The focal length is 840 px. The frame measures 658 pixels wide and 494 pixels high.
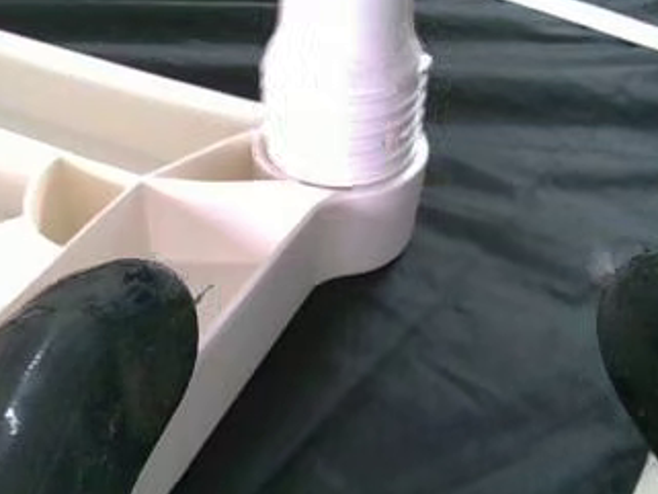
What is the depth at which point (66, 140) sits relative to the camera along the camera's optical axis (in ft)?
0.981

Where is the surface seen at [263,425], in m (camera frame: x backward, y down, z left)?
(-0.230, 0.050, 0.018)

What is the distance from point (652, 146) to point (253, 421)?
208 mm

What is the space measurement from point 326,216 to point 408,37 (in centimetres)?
5.9

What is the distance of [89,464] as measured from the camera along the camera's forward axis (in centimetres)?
7.1

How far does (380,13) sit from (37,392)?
0.563 ft

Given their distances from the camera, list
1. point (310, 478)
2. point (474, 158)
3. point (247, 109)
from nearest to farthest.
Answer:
point (310, 478) → point (247, 109) → point (474, 158)

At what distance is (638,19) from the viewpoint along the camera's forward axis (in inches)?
16.70

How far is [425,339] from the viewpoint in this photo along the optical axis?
0.255 m

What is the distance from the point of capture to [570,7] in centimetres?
43.0

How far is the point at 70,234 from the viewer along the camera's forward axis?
26.0 centimetres

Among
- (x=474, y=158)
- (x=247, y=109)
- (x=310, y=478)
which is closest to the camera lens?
(x=310, y=478)

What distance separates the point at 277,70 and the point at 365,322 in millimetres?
82

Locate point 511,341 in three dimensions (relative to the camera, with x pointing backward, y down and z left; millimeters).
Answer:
(-255, 29, -56)

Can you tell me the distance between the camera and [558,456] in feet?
0.736

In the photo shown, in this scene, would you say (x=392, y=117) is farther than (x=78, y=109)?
No

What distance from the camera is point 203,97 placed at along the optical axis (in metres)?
0.281

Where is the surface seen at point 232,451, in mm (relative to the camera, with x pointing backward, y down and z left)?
(-224, 55, 26)

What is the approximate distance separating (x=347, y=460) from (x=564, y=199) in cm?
14.2

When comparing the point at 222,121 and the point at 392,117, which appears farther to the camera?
the point at 222,121

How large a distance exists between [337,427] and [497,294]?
0.075 m

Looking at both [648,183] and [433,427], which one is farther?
[648,183]

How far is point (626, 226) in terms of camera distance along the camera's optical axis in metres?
0.301
